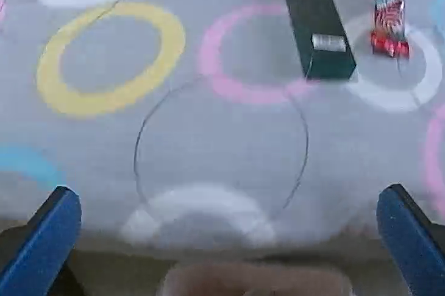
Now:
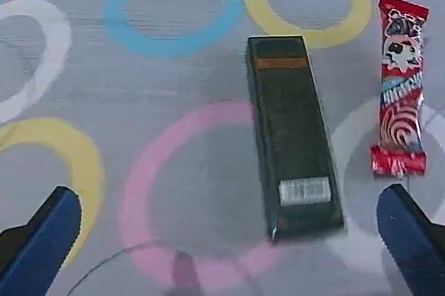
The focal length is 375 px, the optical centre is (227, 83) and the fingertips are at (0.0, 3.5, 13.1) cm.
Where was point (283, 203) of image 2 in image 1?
[315, 47]
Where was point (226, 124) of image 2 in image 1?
[271, 13]
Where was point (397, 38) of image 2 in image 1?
out of view
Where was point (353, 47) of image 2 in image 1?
out of view
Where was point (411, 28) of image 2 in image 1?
out of view
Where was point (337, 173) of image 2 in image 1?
[348, 40]
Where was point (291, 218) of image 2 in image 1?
[318, 65]
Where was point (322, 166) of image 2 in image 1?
[339, 32]
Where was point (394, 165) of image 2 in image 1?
[386, 45]
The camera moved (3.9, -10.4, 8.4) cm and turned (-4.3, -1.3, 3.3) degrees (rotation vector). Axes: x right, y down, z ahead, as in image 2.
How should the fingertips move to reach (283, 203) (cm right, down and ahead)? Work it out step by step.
Same point in image 1: (315, 47)
Lens distortion: small
Without the rotation = (315, 47) rotated by (4.3, 1.3, -3.3) degrees = (322, 13)
Parallax in y = 13 - 203 = -190 px
Pixels from centre = 13 - 83 = -70 px
Depth = (focal length * move down - pixels from centre * move ahead) / parallax = (375 * (-10.4) - (-70) * 8.4) / (-190) = (-3900 - (-588)) / (-190) = -3312 / (-190) = 17.4 cm
Right of the camera: about 2.7 cm
Down from the camera: about 5.8 cm
From the fingertips = (right, down, depth) - fingertips = (2.7, 5.8, 17.4) - (0.0, 3.5, 13.1) = (2.7, 2.3, 4.3) cm
Is that point where the fingertips would close? no
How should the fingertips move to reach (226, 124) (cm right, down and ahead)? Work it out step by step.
Same point in image 1: (271, 13)
Lens distortion: small
Without the rotation = (271, 13) rotated by (4.3, 1.3, -3.3) degrees = (275, -20)
Parallax in y = -20 - 124 = -144 px
Pixels from centre = -20 - 83 = -103 px
Depth = (focal length * move down - pixels from centre * move ahead) / parallax = (375 * (-10.4) - (-103) * 8.4) / (-144) = (-3900 - (-865.2)) / (-144) = -3034.8 / (-144) = 21.1 cm
Right of the camera = (x - centre x) * depth / focal length = (226 - 227) * 21.1 / 375 = -0.1 cm
Down from the camera = (y - centre y) * depth / focal length = (124 - 83) * 21.1 / 375 = 2.3 cm
From the fingertips = (right, down, depth) - fingertips = (-0.1, 2.3, 21.1) - (0.0, 3.5, 13.1) = (-0.1, -1.2, 8.0) cm
Is that point where the fingertips would close? no
